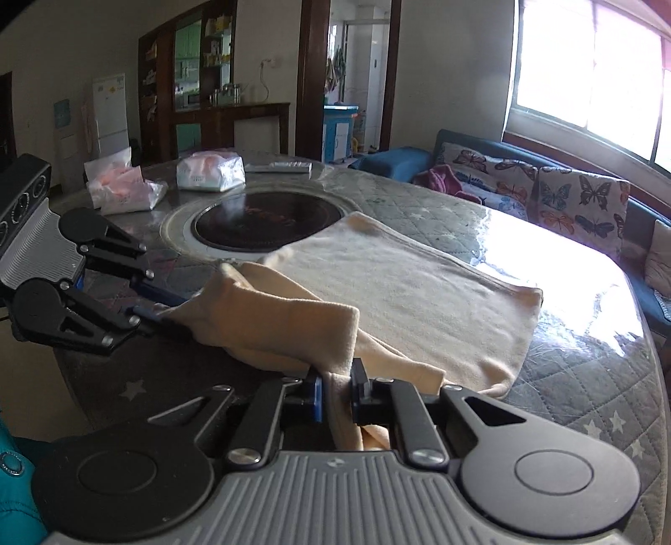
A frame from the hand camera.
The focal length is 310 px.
From where this photo was taken, how far away is the spot at (576, 350)? No need to be exact. 25 centimeters.
Checking: how far is the spot at (576, 350) from the spot at (427, 490)? No need to be exact. 31 centimeters.
Compare the depth of the spot at (427, 490) and the spot at (400, 206); which is closer to the camera? The spot at (427, 490).
